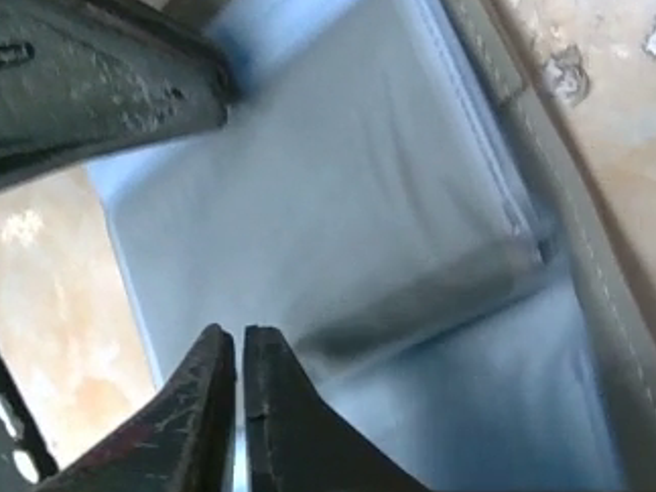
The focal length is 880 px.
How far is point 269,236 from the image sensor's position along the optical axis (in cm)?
16.3

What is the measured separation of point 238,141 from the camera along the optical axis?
167 mm

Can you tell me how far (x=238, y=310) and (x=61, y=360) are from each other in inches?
3.14

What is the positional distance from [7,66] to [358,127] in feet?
0.202

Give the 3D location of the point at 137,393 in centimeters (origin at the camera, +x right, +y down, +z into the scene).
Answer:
(-4.6, 3.5, 20.8)

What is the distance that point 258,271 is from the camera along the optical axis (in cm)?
16.6

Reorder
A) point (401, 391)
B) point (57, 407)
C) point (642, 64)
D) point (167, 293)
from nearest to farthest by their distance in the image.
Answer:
point (642, 64) < point (401, 391) < point (167, 293) < point (57, 407)

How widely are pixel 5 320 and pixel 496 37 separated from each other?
0.171 m

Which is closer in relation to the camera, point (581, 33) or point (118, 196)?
point (581, 33)

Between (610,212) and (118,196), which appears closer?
(610,212)

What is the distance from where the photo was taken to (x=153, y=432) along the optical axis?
0.312 ft

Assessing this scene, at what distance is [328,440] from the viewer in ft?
0.309

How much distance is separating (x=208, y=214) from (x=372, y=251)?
41 mm

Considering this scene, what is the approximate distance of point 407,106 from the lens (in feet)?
0.463

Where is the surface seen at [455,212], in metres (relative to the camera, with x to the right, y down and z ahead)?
(0.019, -0.005, 0.137)

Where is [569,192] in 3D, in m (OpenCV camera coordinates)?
(0.035, -0.008, 0.130)

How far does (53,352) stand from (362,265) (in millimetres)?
116

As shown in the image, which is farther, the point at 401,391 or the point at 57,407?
the point at 57,407

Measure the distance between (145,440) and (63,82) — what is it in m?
0.081

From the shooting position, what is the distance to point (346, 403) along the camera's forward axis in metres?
0.155

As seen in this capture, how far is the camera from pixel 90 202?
0.214m

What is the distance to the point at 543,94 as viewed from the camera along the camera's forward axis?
0.134 metres

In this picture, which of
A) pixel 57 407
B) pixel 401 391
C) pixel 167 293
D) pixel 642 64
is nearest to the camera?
pixel 642 64
